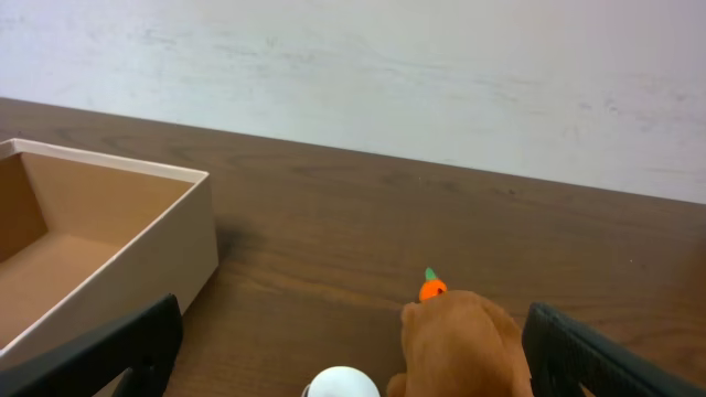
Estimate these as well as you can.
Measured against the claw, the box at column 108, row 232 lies left.
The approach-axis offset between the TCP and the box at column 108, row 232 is 223 mm.
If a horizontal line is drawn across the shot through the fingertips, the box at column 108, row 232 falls above it.
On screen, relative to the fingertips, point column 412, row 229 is higher.
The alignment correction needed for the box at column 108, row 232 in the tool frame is 233 mm left and 101 mm down.
